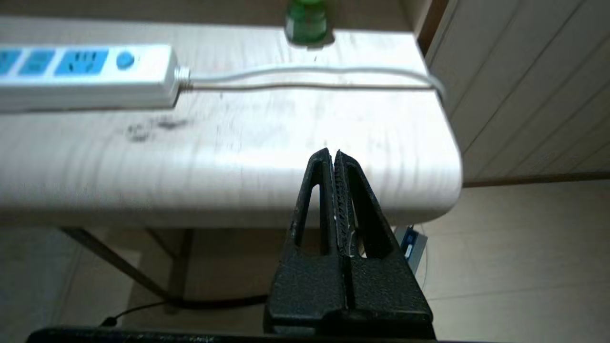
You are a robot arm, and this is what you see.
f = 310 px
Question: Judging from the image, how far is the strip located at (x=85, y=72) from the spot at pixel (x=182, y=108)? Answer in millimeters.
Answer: 79 mm

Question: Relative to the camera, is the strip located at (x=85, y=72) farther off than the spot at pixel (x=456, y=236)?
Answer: no

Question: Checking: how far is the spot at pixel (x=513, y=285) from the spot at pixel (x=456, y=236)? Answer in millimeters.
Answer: 206 mm

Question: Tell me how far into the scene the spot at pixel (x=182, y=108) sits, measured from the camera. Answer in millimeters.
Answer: 283 mm

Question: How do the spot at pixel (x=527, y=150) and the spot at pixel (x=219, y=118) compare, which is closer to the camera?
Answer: the spot at pixel (x=219, y=118)

